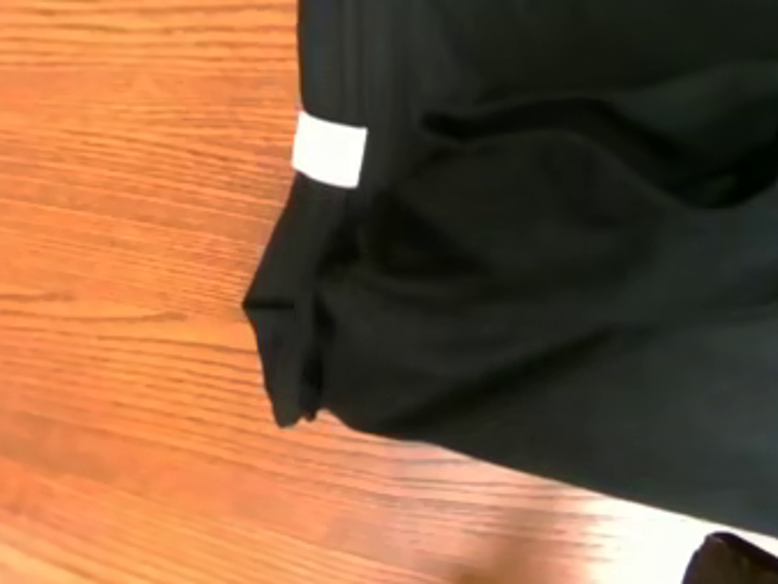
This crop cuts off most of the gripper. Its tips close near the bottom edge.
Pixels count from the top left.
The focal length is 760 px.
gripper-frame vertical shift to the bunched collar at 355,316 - 8 cm down.
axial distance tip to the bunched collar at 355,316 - 22 cm.
